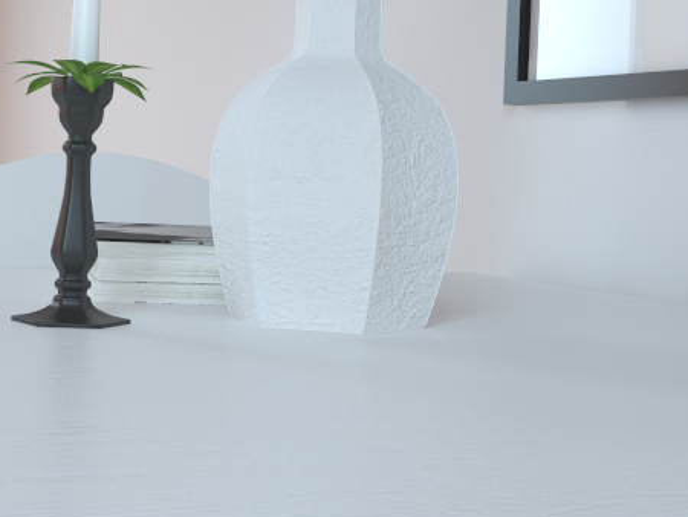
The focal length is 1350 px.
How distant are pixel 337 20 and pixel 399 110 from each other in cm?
7

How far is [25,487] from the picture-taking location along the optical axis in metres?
0.36

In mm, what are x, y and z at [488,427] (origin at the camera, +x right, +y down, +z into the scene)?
(50, 59, 489)

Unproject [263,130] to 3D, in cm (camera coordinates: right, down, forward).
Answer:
(-4, -7, 74)

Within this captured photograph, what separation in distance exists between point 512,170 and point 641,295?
212 mm

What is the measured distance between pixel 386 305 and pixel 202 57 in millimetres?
1302

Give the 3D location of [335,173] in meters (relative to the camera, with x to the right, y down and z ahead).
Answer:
(0.00, -0.05, 0.74)

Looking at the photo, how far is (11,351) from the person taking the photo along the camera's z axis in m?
0.61

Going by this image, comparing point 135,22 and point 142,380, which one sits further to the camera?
point 135,22

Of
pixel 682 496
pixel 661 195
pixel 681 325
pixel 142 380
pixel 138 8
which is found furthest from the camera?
pixel 138 8

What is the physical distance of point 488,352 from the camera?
70 cm

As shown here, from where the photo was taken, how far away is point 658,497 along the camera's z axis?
0.39 meters

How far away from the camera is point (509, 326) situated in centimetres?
83

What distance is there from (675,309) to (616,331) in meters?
0.19

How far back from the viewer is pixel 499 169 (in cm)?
133

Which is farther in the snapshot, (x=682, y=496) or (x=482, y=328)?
(x=482, y=328)

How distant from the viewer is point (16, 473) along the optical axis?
376 mm

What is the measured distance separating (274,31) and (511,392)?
1.27 m

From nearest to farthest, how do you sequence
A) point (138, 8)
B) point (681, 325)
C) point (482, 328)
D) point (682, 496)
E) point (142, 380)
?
point (682, 496)
point (142, 380)
point (482, 328)
point (681, 325)
point (138, 8)

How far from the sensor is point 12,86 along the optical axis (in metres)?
2.99

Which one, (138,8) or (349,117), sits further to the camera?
(138,8)

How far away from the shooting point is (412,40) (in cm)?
147

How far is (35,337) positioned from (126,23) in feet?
5.64
